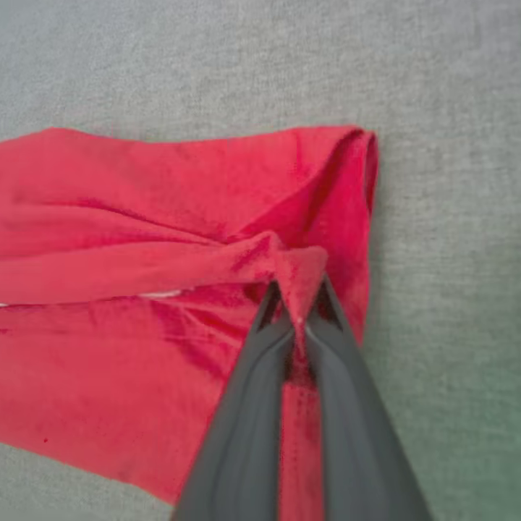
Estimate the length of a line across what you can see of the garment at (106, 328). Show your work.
True span ≈ 14.9 cm
Edge pixels: (106, 137), (106, 477)
Span in pixels = 477 - 137 = 340 px
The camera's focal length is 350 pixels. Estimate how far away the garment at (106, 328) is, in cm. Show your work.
Distance from the camera = focal length * true span / span in pixels = 350 * 14.9 / 340 = 15.3 cm
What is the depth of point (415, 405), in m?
0.104
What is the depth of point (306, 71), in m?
0.134
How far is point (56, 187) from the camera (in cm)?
16.4
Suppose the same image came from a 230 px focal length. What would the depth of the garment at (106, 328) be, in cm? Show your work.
Distance from the camera = focal length * true span / span in pixels = 230 * 14.9 / 340 = 10.1 cm
